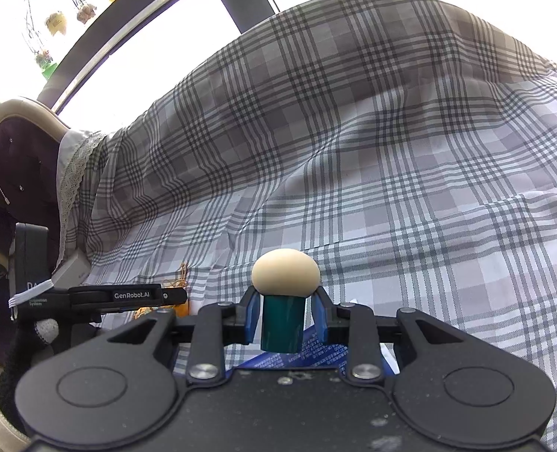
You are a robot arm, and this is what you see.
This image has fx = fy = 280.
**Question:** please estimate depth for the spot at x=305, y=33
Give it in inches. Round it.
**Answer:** approximately 12 inches

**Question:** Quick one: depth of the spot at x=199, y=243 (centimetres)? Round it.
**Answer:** approximately 40 centimetres

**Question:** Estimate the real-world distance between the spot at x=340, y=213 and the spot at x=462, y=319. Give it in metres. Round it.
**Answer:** approximately 0.18 metres

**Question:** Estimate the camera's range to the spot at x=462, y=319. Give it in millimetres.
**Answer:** approximately 172 millimetres

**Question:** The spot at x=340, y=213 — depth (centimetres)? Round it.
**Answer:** approximately 31 centimetres

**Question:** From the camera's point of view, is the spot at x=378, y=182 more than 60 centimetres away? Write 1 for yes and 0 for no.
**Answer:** 0

